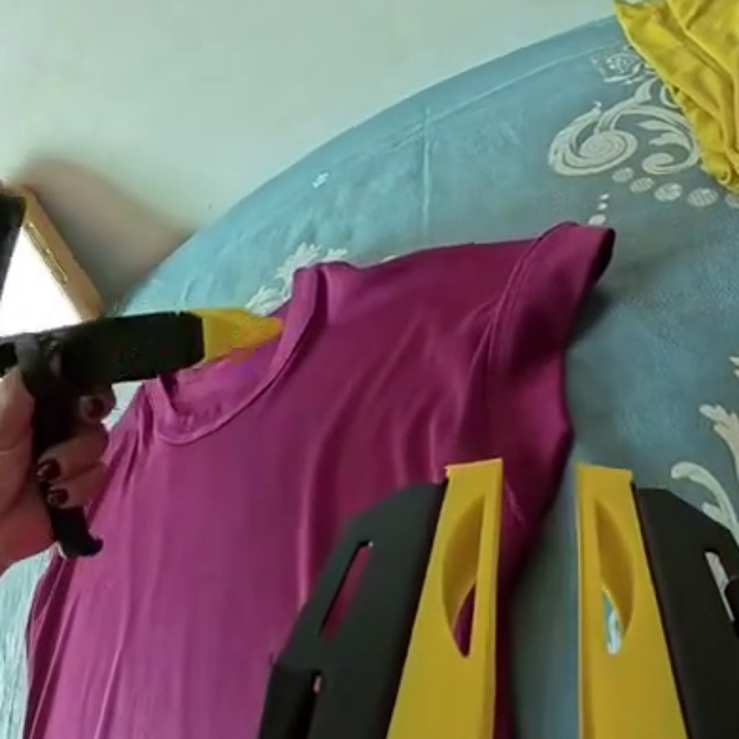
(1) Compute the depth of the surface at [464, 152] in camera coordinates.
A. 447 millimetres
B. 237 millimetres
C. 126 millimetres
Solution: A
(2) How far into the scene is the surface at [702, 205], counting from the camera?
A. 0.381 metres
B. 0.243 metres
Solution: B
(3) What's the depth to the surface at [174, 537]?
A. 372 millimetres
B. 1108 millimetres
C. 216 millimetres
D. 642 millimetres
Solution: A
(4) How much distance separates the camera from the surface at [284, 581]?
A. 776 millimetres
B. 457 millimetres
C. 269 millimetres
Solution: C
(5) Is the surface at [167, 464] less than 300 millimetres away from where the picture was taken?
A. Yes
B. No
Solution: B
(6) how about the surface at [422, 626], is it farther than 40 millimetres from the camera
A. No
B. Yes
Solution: B
